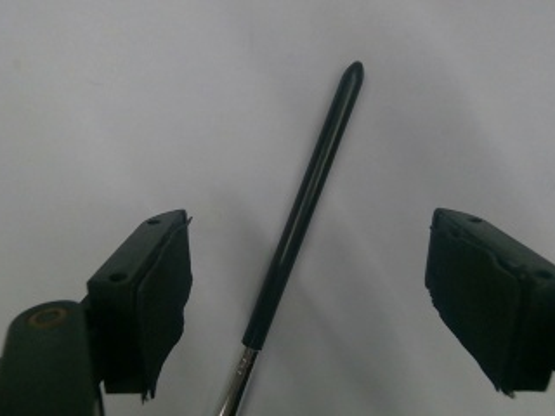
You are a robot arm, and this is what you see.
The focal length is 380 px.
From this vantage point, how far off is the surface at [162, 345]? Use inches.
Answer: approx. 3.0 in
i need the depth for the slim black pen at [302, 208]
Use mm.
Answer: approx. 131 mm
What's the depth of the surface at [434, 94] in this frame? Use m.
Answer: approx. 0.136 m
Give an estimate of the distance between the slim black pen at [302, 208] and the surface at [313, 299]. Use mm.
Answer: approx. 33 mm
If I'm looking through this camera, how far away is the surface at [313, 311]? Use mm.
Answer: approx. 135 mm
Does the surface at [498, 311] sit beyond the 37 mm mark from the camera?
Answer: yes
